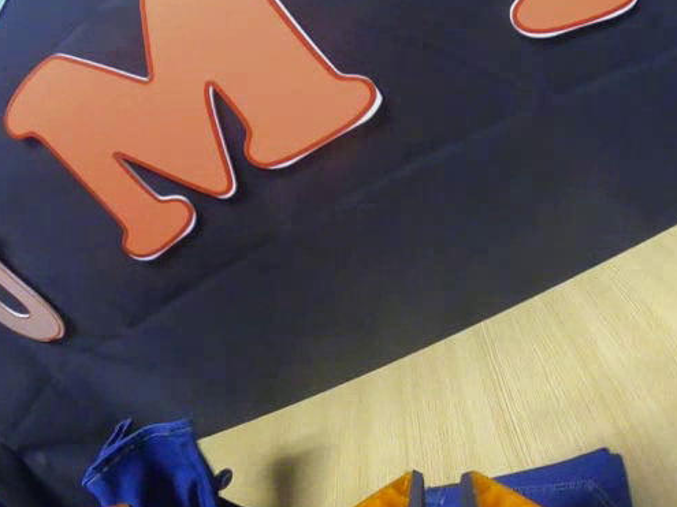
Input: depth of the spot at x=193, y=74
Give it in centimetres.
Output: roughly 37.9 centimetres
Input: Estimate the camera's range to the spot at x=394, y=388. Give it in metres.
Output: roughly 0.621 metres
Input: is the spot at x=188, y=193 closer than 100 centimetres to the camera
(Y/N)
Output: Y
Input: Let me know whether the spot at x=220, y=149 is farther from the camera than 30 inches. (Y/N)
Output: N
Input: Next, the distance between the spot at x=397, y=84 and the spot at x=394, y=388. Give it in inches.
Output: roughly 18.7 inches
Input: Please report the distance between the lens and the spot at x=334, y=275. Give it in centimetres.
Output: roughly 54.7 centimetres
